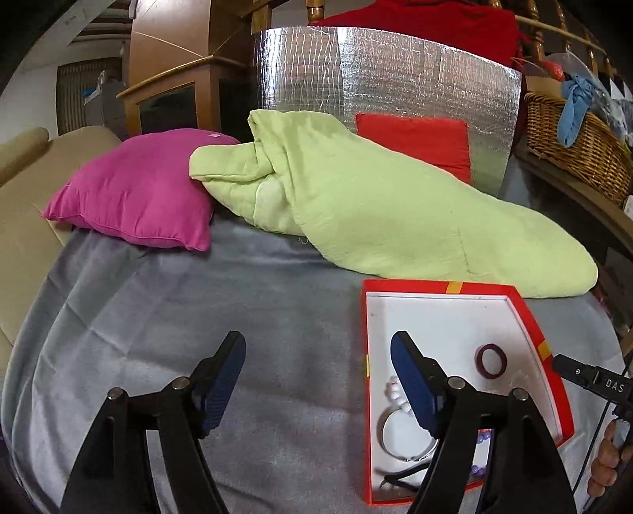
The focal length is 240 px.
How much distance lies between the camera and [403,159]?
0.35 metres

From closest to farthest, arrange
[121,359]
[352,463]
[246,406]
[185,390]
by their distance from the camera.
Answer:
[185,390] → [352,463] → [246,406] → [121,359]

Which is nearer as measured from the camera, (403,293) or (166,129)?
(403,293)

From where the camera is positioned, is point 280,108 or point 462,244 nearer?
point 462,244

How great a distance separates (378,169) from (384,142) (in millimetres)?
507

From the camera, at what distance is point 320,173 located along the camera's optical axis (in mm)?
321

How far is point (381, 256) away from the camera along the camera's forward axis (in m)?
0.36

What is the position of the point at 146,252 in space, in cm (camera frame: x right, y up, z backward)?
(-34.3, 3.8, -40.3)

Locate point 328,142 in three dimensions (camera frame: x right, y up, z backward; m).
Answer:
(0.020, 0.213, -0.360)

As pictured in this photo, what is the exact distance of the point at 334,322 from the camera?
303mm

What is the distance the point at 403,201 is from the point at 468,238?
0.402 feet

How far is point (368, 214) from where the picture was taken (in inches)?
12.62

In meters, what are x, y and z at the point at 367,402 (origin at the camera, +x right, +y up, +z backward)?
(0.049, -0.126, -0.206)

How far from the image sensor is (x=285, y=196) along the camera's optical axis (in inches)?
13.19

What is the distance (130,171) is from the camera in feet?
1.07

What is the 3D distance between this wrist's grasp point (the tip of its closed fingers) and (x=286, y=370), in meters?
0.14

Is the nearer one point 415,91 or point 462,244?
point 462,244

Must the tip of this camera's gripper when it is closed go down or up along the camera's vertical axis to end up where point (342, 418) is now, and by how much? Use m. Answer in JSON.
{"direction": "down", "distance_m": 0.110}

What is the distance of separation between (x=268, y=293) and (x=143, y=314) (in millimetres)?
204

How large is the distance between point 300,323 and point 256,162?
0.819ft

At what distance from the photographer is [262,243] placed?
1.360 feet

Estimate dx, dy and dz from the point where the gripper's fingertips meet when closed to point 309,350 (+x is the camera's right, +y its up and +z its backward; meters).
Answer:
(-0.008, -0.056, -0.138)

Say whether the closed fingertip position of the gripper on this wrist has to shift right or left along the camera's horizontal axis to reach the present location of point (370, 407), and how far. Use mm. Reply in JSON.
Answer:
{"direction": "right", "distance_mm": 51}

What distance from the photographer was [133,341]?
25.9cm

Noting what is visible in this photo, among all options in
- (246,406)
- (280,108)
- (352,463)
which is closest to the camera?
(352,463)

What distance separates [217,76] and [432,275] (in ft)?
2.68

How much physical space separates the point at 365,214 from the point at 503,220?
0.26 metres
